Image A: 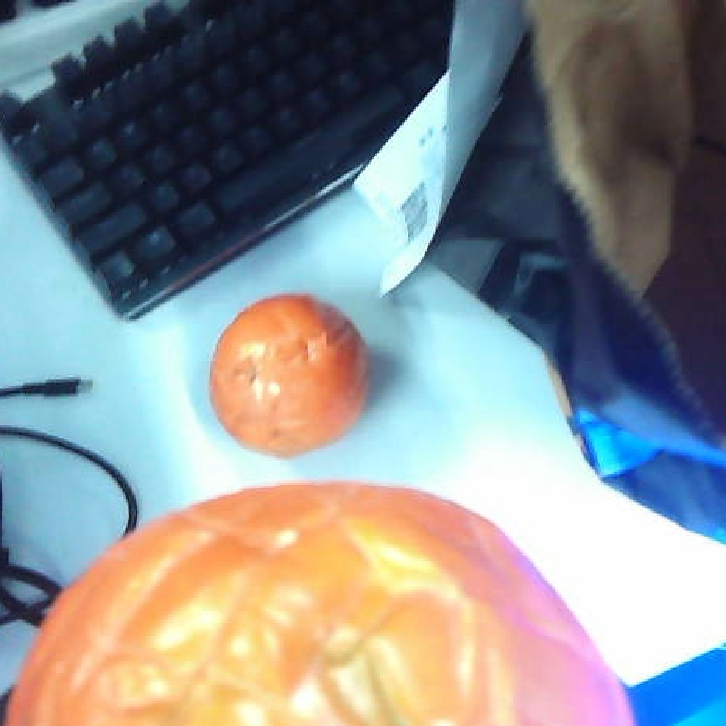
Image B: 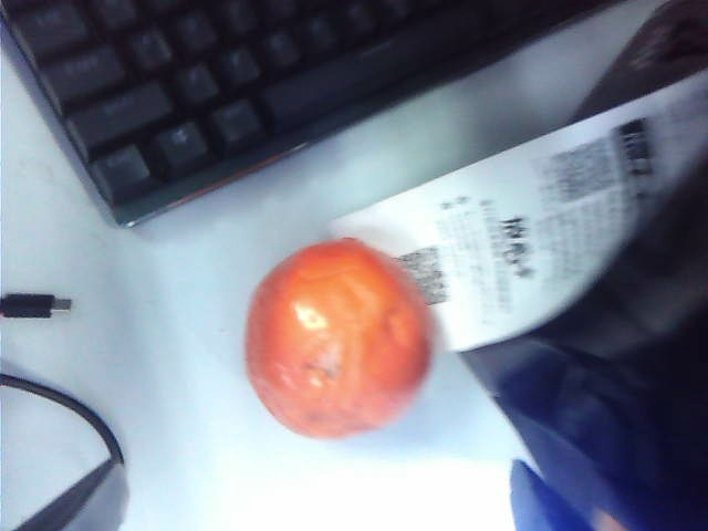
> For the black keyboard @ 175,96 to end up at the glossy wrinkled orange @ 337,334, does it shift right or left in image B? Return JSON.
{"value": "right"}
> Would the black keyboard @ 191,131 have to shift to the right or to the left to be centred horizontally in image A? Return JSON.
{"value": "right"}
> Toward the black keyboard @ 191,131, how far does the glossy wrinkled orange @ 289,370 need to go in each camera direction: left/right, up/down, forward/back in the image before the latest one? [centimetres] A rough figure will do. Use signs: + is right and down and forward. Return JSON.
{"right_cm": -6, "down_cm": -13, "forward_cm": 7}
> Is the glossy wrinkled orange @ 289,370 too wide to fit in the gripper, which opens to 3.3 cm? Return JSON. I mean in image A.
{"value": true}
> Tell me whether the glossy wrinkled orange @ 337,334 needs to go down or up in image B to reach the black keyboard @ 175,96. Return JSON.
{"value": "up"}
